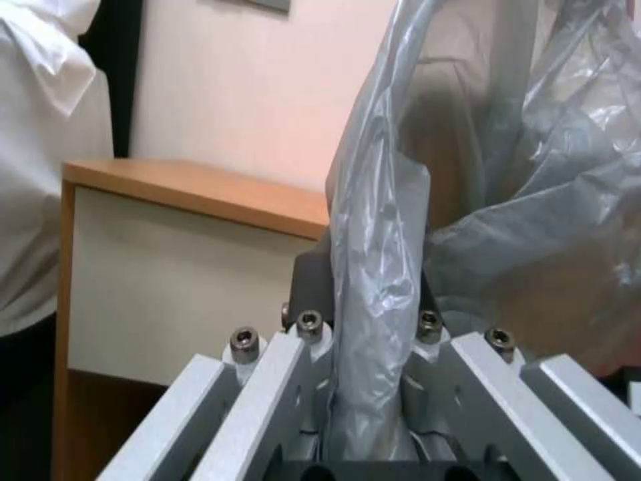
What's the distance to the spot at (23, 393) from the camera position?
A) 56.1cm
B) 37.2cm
B)
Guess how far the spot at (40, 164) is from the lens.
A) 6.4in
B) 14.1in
B)
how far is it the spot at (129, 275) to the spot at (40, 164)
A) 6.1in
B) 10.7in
A)
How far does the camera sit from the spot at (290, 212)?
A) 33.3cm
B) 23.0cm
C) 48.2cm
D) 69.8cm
A)
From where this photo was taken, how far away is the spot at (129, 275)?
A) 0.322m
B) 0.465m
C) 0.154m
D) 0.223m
A)
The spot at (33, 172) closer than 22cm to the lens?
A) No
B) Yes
A)
